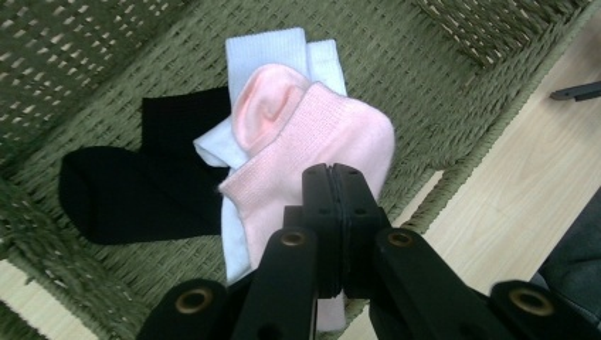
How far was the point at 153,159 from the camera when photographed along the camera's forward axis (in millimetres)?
237

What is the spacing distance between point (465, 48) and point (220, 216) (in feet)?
0.923

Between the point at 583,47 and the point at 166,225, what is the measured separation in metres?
0.458

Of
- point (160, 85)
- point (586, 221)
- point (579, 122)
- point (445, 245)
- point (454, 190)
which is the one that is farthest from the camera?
point (586, 221)

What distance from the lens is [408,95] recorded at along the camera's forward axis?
296 mm

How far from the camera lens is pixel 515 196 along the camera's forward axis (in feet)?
1.009

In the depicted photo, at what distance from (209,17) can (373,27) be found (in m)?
0.155

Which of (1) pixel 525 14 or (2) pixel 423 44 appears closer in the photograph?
(1) pixel 525 14

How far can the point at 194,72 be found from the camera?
0.895ft

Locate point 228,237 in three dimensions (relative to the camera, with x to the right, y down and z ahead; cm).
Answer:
(-5.5, 5.1, 23.4)

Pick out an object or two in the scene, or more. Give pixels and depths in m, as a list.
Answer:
- pink ribbed-knit sock (312, 152): 0.143 m
- white sock (284, 54): 0.264 m

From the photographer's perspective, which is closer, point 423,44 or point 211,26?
point 211,26

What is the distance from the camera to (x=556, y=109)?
320mm

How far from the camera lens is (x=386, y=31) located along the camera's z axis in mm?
298

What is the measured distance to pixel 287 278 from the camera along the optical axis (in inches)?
2.34

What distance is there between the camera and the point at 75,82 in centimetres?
24.9

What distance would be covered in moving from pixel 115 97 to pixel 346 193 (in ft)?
0.829

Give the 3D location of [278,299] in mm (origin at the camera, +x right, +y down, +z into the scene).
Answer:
(-4, 23, 54)
